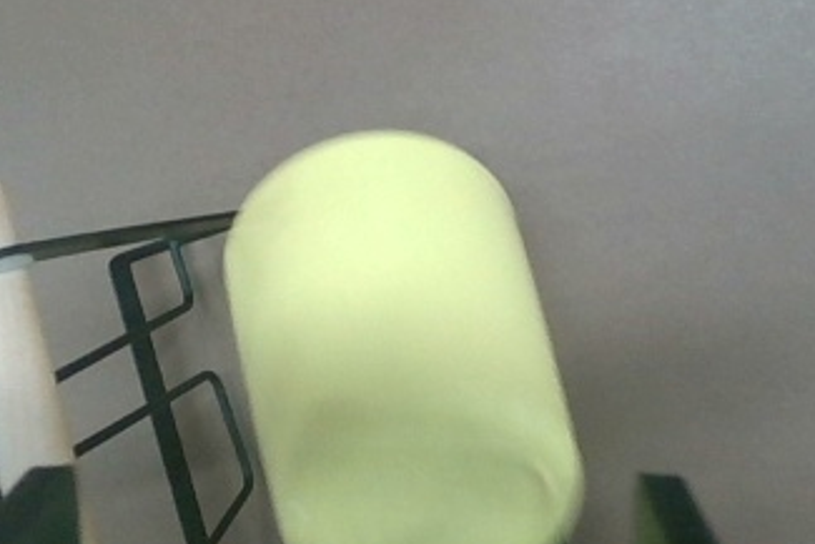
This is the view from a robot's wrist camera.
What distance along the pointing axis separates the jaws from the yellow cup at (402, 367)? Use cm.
approximately 3.2 cm
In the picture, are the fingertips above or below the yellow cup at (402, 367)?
below
